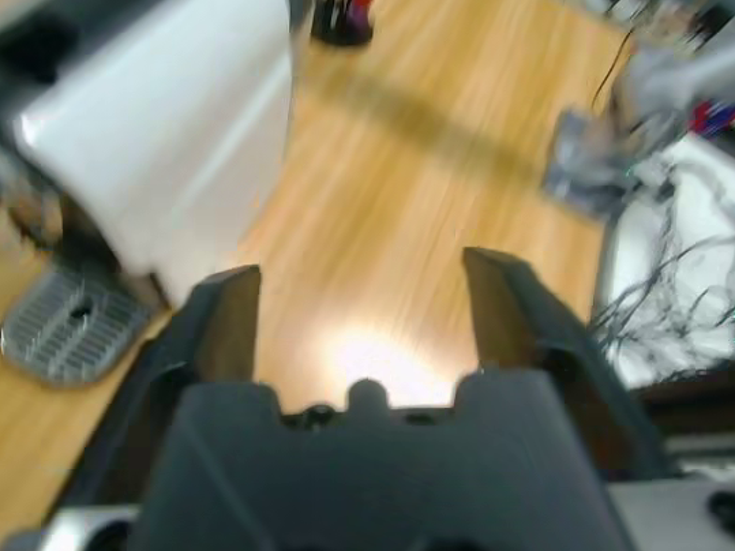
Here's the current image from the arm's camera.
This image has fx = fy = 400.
nearer the camera? the boxy white coffee machine near (x=162, y=124) or the spot at (x=461, y=319) -> the boxy white coffee machine near (x=162, y=124)
What's the depth to the long wooden table near (x=442, y=150)? -> 52.1 cm
Between the spot at (x=227, y=8) and the spot at (x=334, y=59), which is at greater depth? -> the spot at (x=334, y=59)
Estimate how far from the lens the spot at (x=205, y=251) is. -> 31.7 cm
How far is the spot at (x=229, y=124) from me, looking through this camera? -> 26.6 cm
